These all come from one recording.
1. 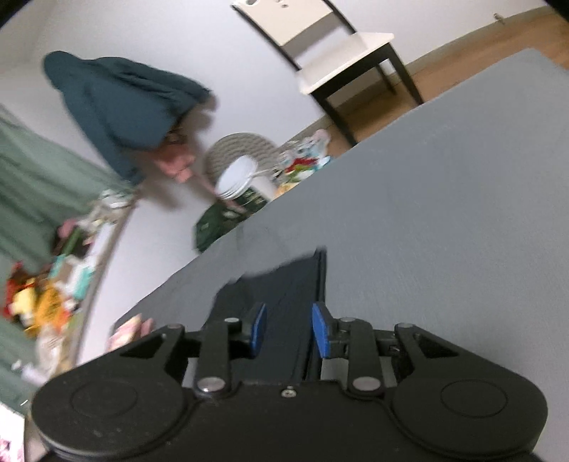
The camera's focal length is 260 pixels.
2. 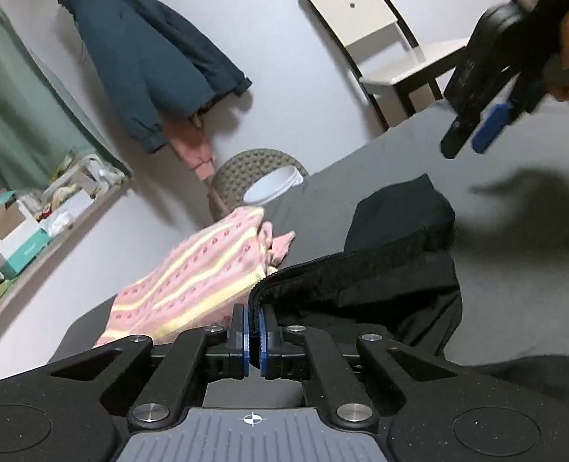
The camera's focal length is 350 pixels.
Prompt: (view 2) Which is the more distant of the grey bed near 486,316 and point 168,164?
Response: Point 168,164

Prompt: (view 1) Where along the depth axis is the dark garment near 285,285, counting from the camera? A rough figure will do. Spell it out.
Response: Twelve inches

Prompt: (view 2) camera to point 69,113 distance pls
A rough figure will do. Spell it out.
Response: Forty inches

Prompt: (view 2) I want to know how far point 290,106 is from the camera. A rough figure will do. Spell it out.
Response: Sixty-one inches

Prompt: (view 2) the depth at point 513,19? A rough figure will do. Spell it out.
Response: Five inches

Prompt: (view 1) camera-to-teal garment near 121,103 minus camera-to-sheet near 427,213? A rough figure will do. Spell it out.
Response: Twenty-six inches

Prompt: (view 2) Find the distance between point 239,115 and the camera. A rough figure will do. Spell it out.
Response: Sixty-one inches

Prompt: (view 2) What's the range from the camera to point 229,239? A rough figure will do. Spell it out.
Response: Fifteen inches

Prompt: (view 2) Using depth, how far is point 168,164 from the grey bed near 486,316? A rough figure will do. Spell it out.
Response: Sixty-one inches

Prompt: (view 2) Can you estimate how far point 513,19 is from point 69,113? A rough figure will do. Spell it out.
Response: Fifty inches

